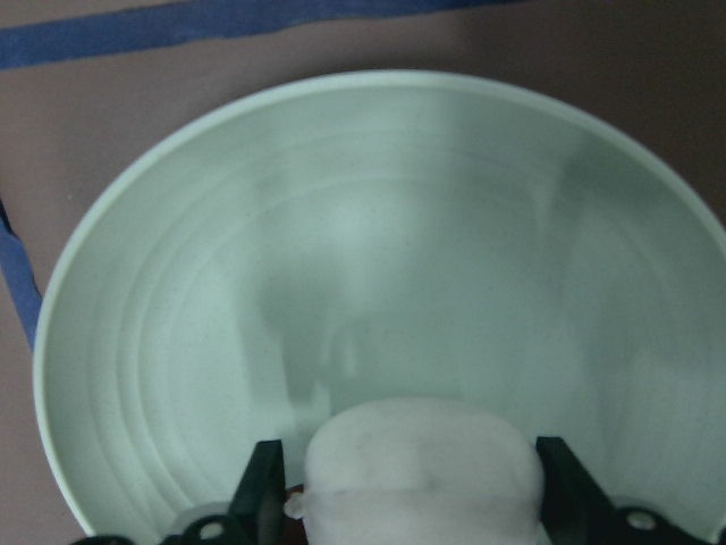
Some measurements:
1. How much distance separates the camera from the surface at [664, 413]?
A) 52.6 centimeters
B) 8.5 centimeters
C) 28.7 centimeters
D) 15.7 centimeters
D
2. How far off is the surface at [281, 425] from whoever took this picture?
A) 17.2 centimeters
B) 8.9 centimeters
A
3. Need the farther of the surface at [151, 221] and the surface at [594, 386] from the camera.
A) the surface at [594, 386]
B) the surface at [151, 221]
A
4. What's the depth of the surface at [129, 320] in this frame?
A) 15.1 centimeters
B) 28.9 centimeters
A
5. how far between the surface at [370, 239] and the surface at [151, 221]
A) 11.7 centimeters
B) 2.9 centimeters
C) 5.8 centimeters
C
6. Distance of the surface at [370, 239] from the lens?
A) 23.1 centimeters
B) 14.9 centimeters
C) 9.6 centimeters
B
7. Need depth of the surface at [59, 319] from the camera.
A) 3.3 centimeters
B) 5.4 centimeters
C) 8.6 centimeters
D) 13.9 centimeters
D
